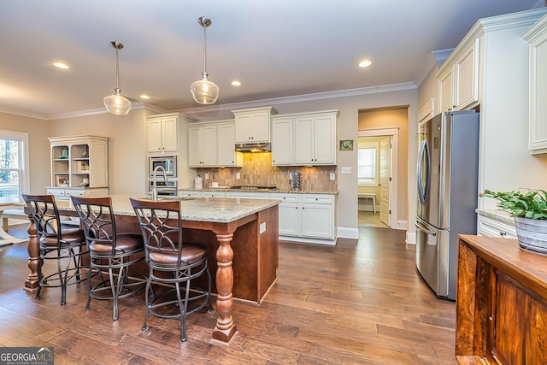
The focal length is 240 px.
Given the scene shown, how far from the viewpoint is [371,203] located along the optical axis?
743 centimetres

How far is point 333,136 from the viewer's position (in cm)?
407

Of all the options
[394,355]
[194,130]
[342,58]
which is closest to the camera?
[394,355]

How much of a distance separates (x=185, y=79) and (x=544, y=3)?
4.08 m

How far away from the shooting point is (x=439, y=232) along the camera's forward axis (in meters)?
2.28

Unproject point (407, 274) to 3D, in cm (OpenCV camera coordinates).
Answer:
(154, 106, 276)

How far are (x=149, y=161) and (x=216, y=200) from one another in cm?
316

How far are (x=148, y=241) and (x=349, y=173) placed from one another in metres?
3.50

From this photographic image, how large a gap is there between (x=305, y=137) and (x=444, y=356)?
335 centimetres

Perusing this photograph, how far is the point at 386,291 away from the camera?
2.37 metres

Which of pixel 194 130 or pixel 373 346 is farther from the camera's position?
pixel 194 130

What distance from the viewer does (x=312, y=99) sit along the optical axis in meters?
4.52

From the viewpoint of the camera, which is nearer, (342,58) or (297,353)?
(297,353)

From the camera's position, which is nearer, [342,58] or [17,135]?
[342,58]

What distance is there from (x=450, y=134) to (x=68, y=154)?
280 inches

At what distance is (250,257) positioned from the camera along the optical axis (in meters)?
2.14

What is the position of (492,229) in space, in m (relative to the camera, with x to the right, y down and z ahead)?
(1.71, 0.37, 1.87)

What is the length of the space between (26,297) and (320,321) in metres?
2.71

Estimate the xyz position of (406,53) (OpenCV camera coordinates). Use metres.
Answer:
(1.65, -1.60, 2.96)

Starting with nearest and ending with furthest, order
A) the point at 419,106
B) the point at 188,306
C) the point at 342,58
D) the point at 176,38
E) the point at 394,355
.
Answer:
the point at 394,355, the point at 188,306, the point at 176,38, the point at 342,58, the point at 419,106

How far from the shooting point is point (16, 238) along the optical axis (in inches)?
159

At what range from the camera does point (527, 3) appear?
212 cm

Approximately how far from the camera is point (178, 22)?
2328mm
